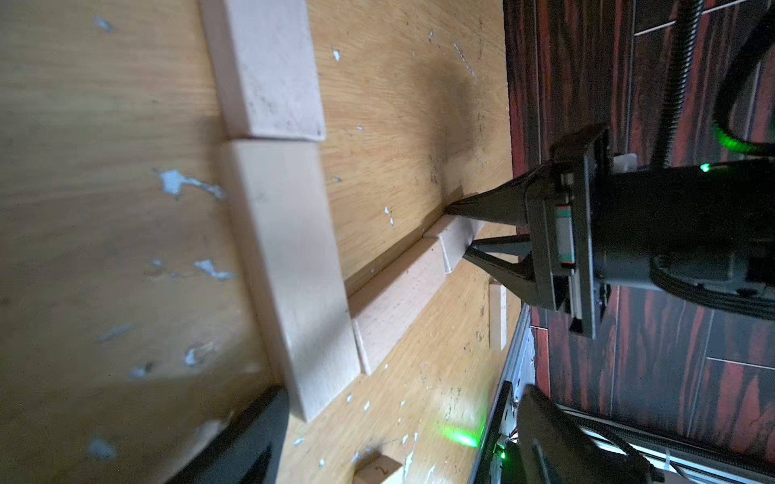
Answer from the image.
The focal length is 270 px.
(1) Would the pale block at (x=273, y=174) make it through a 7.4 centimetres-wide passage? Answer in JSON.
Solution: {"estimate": true}
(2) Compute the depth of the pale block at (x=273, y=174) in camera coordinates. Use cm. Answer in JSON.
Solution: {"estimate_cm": 8.3}
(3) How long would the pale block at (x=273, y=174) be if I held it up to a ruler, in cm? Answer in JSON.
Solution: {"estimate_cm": 8.9}
